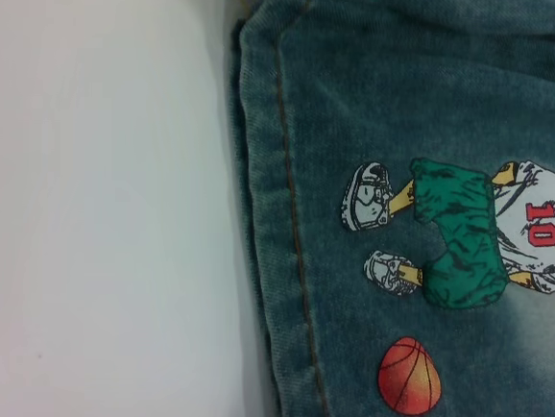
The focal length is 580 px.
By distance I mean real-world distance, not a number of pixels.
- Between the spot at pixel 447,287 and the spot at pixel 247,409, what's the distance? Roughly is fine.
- about 10 cm
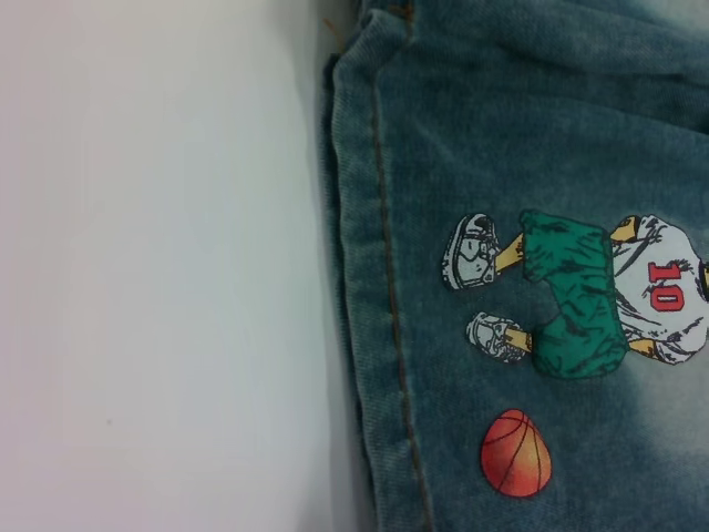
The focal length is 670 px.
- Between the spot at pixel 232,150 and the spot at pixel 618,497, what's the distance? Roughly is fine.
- about 18 cm
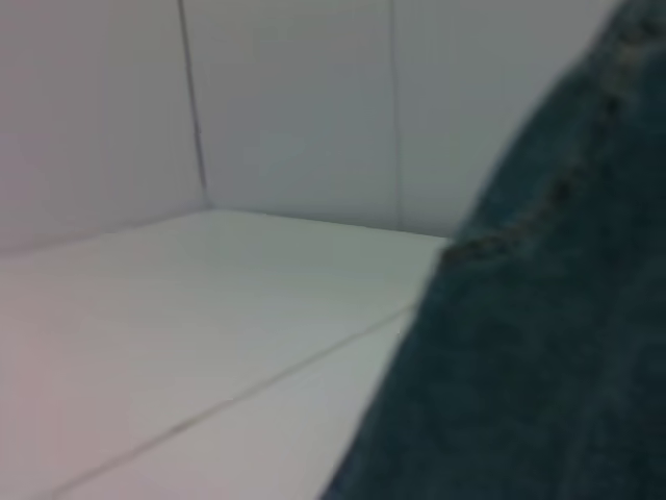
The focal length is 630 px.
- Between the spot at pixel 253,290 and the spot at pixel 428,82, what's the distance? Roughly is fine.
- about 34 cm
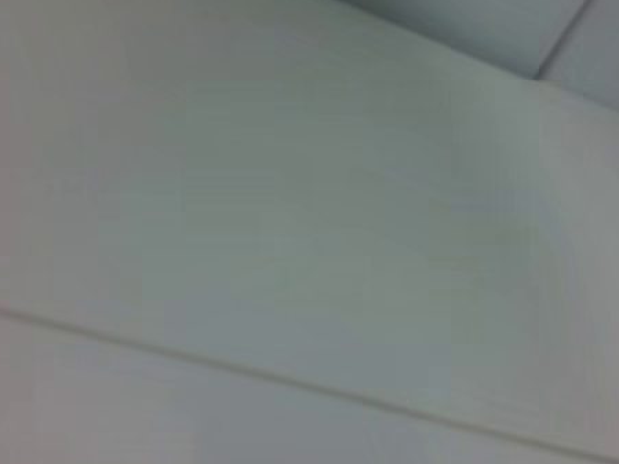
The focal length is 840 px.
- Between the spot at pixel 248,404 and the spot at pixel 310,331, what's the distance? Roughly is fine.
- about 7 cm
